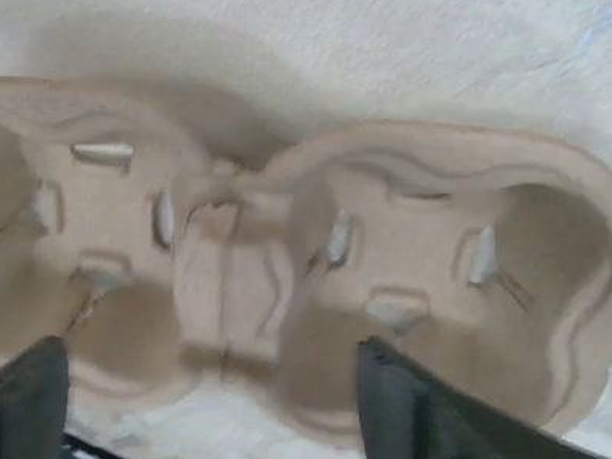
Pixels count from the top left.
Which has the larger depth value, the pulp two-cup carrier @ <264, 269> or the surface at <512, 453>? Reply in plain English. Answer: The more distant is the pulp two-cup carrier @ <264, 269>.
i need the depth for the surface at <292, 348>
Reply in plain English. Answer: Looks like 0.210 m.
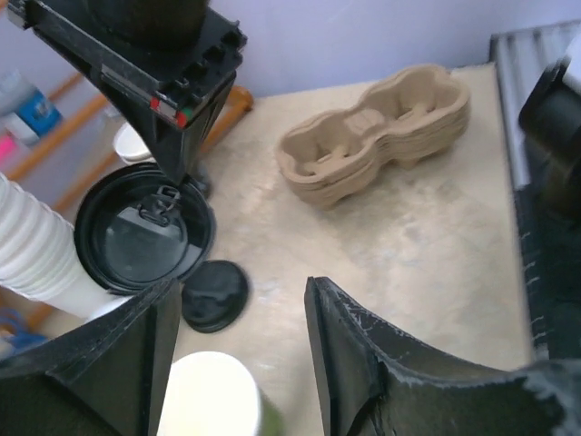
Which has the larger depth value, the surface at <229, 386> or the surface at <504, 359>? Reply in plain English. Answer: The more distant is the surface at <504, 359>.
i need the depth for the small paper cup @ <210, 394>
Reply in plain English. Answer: Looks like 0.271 m.
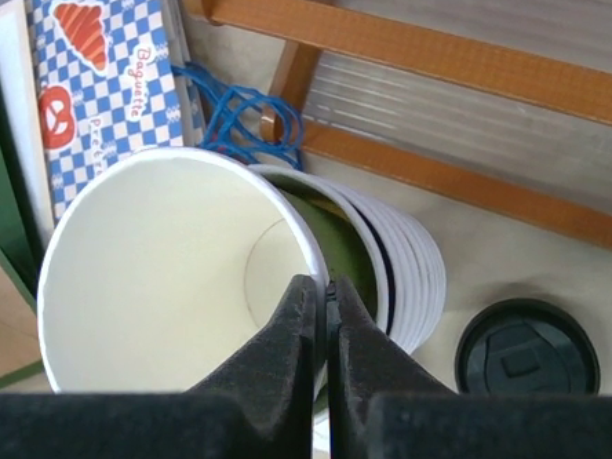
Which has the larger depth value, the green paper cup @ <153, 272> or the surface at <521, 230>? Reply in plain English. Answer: The more distant is the surface at <521, 230>.
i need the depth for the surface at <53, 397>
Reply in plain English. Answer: Looks like 0.035 m.
